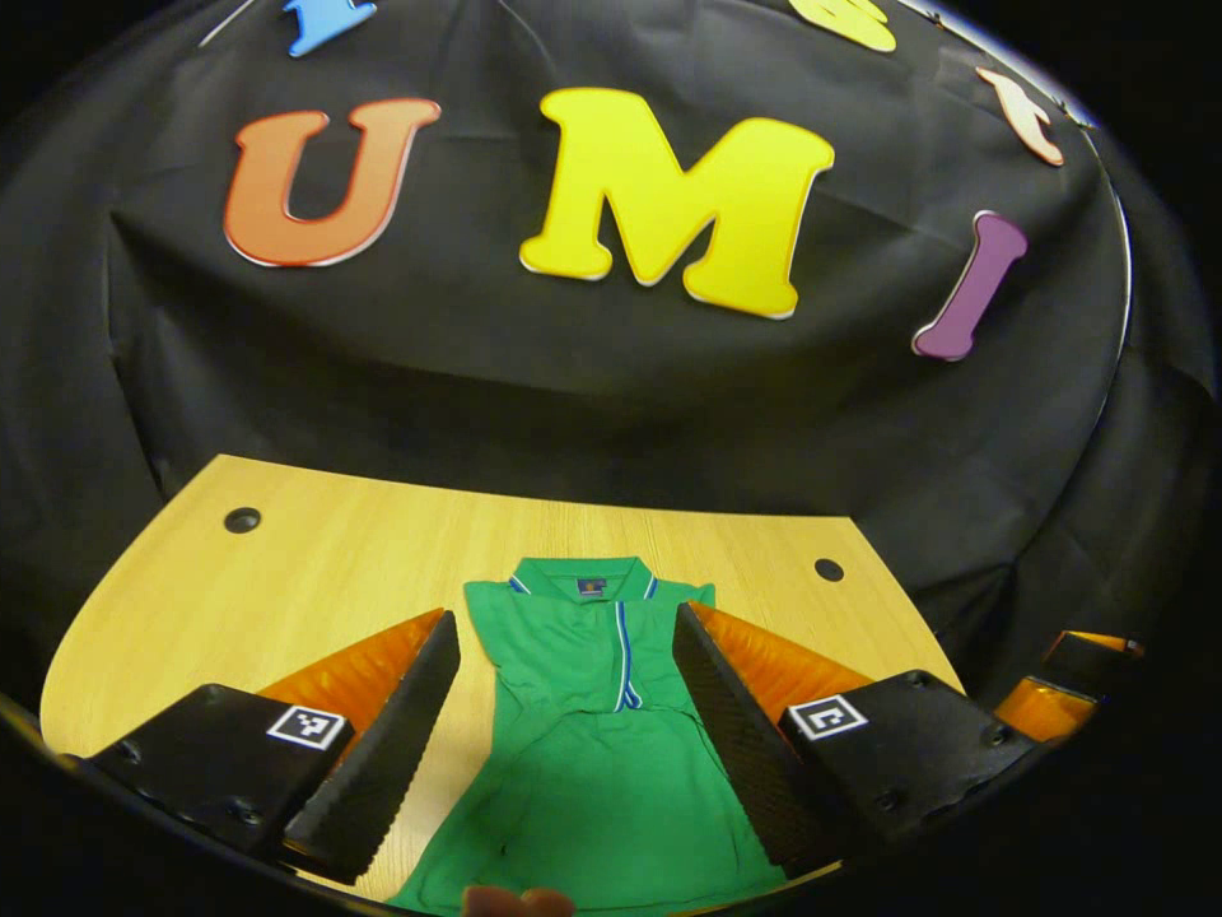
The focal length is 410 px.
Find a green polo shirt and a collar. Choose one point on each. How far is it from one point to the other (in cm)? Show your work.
Green polo shirt: at (607, 768), depth ≈ 23.8 cm
Collar: at (556, 577), depth ≈ 43.2 cm
Difference across the image ≈ 14.1 cm
Depth difference = 43.2 - 23.8 = 19.4 cm
Straight-line distance = √(difference across the image² + depth difference²) = √(14.1² + 19.4²) = 24.0 cm
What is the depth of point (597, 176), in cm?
29.7
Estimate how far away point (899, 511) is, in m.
0.524
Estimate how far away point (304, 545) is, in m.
0.393
